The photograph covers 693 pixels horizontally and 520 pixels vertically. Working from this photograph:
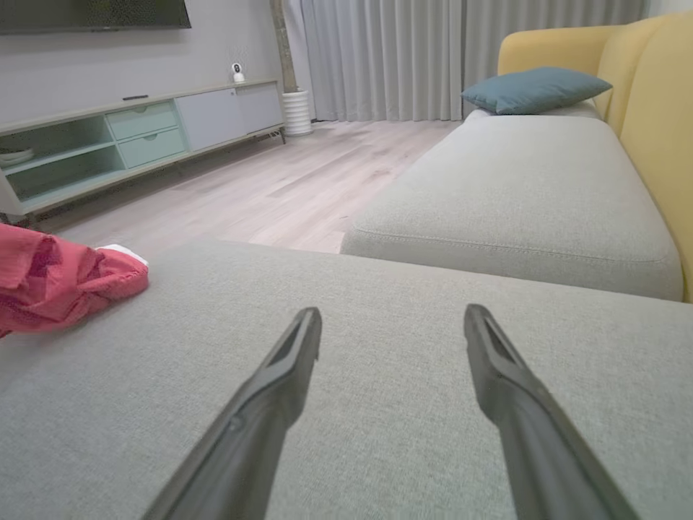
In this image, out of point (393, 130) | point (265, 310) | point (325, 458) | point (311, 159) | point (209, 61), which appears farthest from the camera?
point (393, 130)

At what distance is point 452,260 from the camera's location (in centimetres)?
56.5

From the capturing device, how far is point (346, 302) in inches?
14.78

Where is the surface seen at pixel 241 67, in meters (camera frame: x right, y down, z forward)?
(-0.871, -1.611, 3.209)

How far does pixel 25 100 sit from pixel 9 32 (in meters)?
0.312

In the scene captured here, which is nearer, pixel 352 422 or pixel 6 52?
pixel 352 422

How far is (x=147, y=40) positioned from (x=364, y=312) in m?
2.922

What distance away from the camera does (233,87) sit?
8.855 feet

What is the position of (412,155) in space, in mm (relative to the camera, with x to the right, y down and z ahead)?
(455, -712, 2460)

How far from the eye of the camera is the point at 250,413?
0.071 m

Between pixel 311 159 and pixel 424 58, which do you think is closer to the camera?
pixel 311 159

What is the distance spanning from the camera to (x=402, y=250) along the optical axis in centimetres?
60.7

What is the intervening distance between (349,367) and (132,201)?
2338 mm

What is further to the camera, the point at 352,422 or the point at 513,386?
the point at 352,422

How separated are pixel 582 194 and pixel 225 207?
5.503ft

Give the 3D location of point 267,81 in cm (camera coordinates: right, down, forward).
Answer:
(-61.1, -139.3, 298.1)

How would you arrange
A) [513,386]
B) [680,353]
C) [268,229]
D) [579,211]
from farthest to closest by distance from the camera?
[268,229]
[579,211]
[680,353]
[513,386]

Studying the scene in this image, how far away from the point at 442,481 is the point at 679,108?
0.863 metres

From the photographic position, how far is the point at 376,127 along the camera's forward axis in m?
3.595

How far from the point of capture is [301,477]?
214mm

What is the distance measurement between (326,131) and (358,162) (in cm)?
136.5

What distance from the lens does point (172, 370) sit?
322 mm

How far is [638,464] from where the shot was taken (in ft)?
0.580
